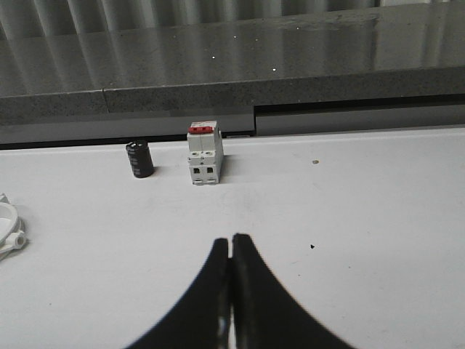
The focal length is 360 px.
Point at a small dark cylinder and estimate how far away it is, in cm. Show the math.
Location: (138, 150)
Opposite edges: (135, 141), (145, 177)
Size in pixels = √((145 − 135)² + (177 − 141)²) = 37 px
True size ≈ 5.1 cm
Distance from the camera = focal length × true size ÷ size in pixels = 360 × 5.1 ÷ 37 = 49.6 cm
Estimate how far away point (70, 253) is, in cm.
38.3
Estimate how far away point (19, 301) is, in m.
0.333
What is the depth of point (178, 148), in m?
0.569
